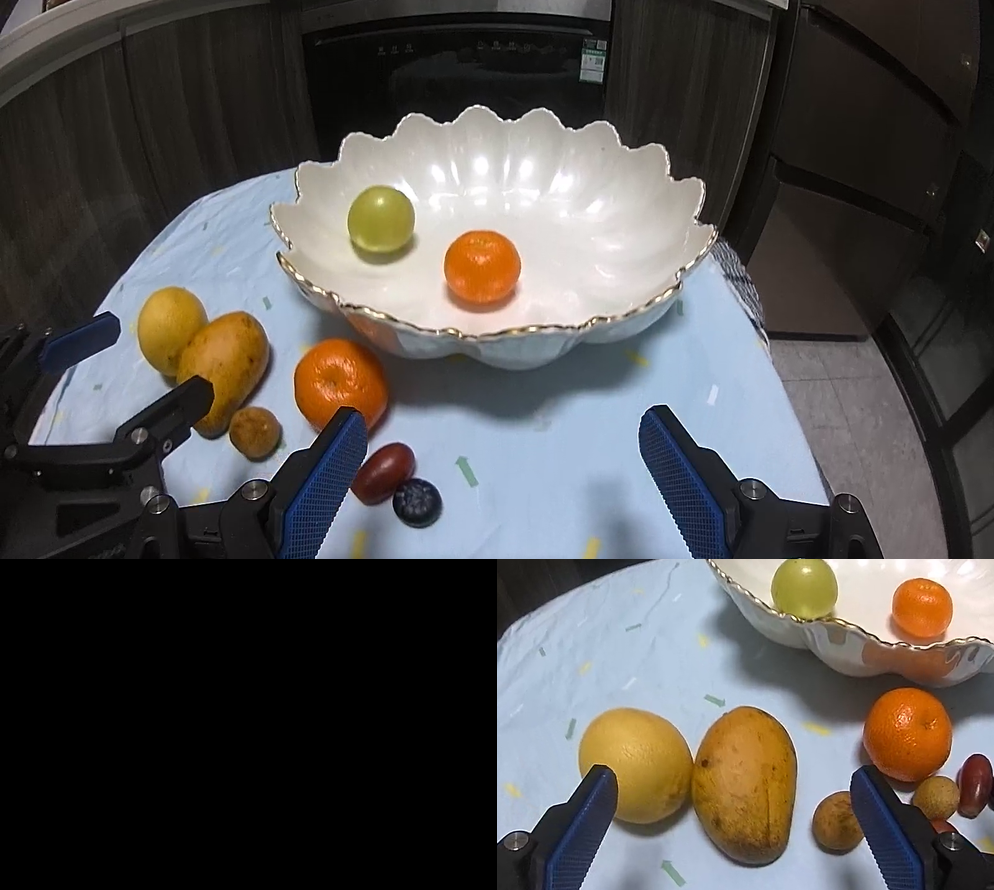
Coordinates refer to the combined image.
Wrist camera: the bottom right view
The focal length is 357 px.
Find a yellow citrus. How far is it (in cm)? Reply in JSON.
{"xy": [637, 765], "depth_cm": 14.1}
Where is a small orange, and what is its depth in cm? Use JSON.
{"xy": [920, 607], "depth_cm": 20.8}
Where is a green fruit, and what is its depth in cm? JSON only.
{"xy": [803, 587], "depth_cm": 22.7}
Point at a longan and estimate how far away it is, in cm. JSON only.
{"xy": [936, 796], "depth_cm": 13.6}
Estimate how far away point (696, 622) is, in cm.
29.0
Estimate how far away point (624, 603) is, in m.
0.331
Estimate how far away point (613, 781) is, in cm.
11.0
